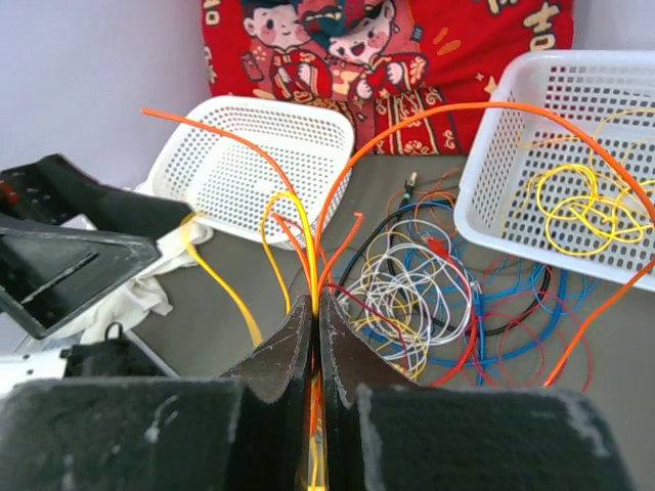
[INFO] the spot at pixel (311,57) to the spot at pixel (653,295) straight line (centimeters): 55.0
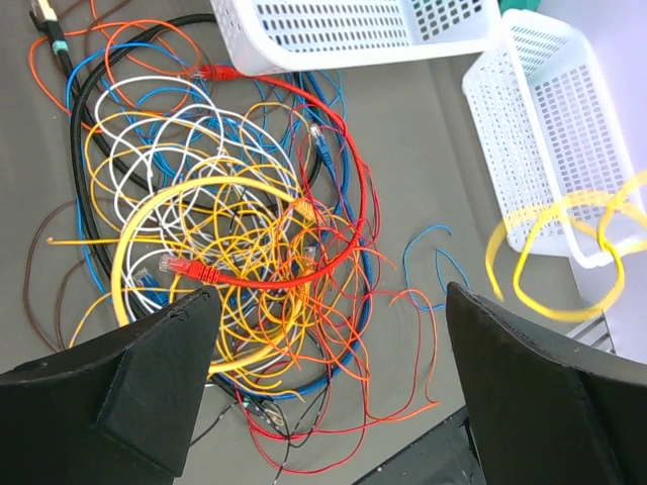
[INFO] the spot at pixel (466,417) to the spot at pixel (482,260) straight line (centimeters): 20.5
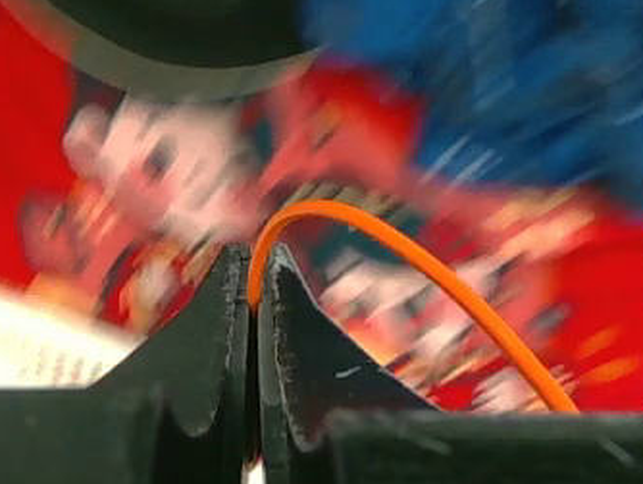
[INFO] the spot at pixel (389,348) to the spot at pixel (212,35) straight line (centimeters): 20.4
